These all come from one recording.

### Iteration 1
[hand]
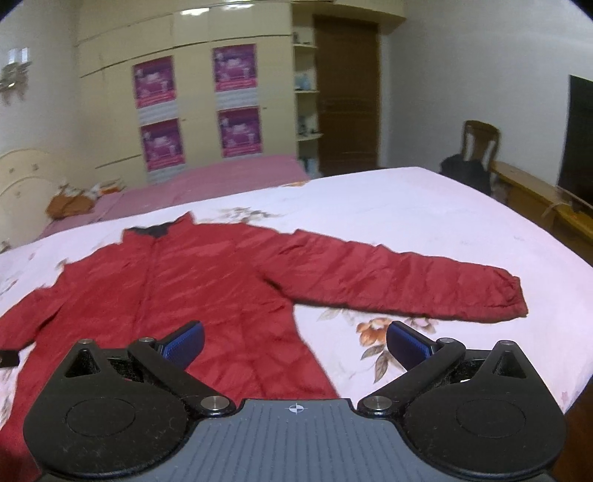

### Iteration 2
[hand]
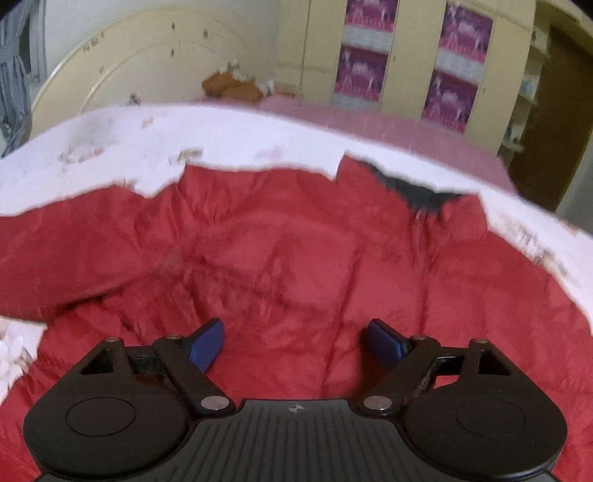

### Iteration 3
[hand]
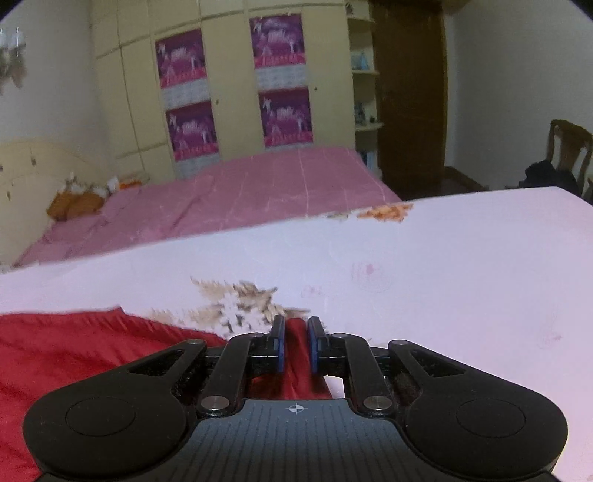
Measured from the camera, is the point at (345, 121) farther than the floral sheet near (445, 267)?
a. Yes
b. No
a

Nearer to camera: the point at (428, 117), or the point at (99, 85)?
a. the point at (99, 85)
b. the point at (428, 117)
a

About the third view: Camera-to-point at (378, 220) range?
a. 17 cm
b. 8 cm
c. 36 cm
c

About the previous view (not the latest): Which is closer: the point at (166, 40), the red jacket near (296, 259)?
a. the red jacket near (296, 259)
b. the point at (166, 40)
a

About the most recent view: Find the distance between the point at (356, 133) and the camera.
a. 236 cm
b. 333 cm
a

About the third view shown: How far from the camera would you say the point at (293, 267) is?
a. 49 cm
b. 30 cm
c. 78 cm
b

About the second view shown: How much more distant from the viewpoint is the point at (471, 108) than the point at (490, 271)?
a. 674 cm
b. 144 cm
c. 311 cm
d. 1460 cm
b

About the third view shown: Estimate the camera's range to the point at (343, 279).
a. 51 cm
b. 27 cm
b

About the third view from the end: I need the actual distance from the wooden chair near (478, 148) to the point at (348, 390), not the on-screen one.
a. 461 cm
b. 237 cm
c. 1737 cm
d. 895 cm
b

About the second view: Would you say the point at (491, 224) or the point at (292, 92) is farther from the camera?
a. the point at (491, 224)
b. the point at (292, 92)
b

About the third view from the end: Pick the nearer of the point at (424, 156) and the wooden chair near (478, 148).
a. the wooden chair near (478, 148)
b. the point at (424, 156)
a

